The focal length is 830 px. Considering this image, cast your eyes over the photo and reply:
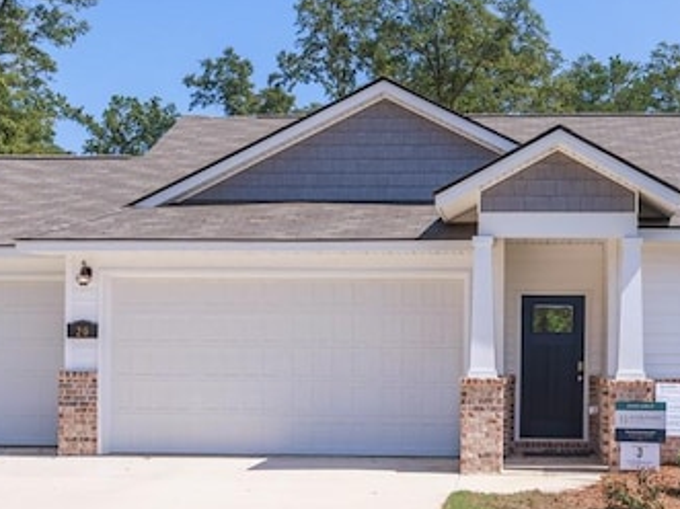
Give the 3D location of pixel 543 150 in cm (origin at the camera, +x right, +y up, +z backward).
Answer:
(242, 124, -977)

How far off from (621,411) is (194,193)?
23.6 feet

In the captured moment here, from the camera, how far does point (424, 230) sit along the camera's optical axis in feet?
35.8

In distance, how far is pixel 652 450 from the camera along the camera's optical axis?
8994 mm

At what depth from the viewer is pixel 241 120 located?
54.5 ft

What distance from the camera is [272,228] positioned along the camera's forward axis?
11359 millimetres

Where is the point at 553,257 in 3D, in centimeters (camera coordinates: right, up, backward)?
(303, -3, -1153)

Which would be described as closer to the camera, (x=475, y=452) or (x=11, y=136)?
(x=475, y=452)

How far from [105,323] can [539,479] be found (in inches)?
246

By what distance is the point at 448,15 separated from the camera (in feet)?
108

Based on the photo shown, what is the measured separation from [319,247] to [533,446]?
157 inches

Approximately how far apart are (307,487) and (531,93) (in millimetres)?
25800

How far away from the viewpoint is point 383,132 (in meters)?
12.9

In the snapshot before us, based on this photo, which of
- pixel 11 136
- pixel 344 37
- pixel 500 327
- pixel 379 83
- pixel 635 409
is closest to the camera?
pixel 635 409

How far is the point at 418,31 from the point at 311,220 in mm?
23285

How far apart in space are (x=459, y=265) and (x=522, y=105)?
2300 centimetres

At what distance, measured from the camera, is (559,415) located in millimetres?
11323

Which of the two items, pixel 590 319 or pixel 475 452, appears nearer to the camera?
pixel 475 452

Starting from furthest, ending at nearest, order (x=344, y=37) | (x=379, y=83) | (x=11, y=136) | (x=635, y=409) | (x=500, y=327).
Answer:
(x=344, y=37) → (x=11, y=136) → (x=379, y=83) → (x=500, y=327) → (x=635, y=409)

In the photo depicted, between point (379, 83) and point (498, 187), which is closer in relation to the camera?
point (498, 187)

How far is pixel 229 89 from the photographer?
36919mm

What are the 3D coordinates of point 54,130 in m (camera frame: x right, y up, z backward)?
(-9.79, 4.25, -31.31)

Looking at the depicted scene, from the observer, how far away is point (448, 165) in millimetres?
12666
